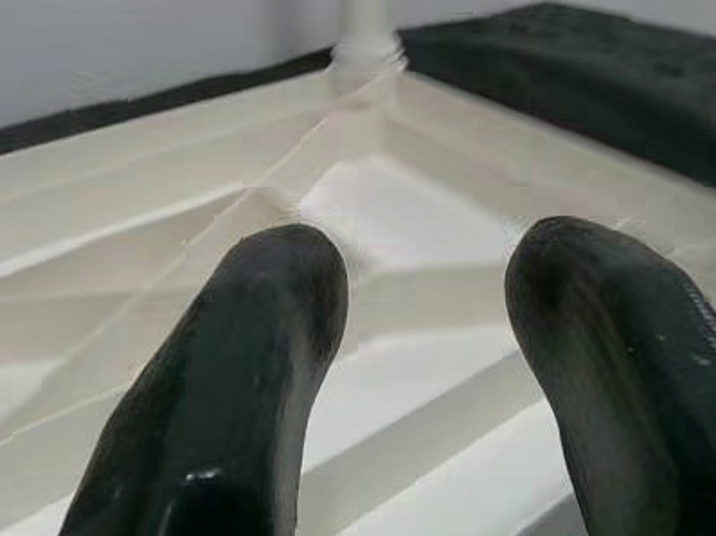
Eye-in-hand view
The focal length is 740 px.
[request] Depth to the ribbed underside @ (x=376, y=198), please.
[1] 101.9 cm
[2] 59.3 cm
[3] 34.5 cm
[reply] 3
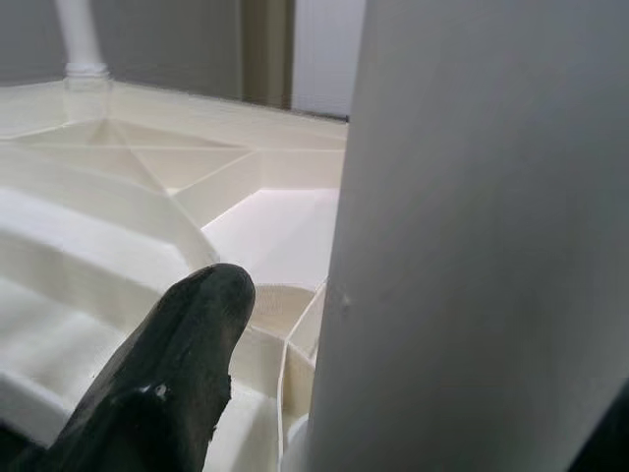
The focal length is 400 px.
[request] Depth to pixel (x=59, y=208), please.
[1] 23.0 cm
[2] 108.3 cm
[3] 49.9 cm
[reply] 1
